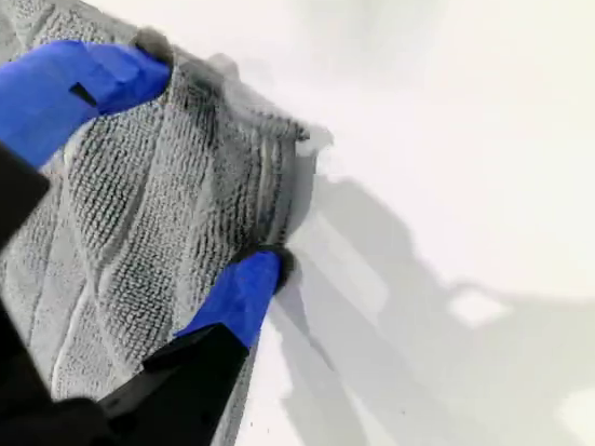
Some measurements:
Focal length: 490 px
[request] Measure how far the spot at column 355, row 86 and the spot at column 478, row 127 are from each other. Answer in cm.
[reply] 2.8 centimeters
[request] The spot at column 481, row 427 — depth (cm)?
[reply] 10.6 centimeters
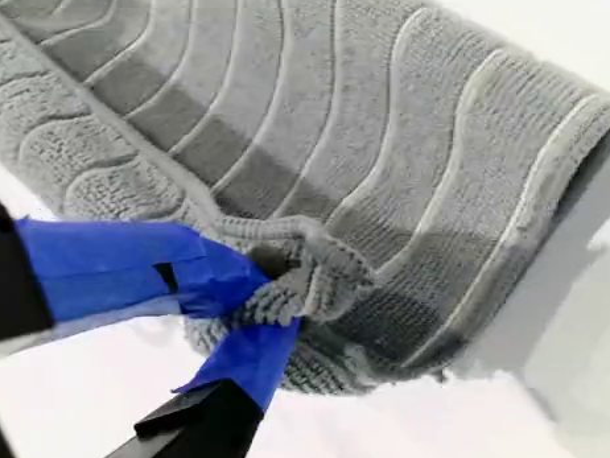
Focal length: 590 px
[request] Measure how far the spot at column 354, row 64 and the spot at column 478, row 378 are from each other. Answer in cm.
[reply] 9.9 centimeters
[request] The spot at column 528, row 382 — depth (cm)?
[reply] 16.8 centimeters
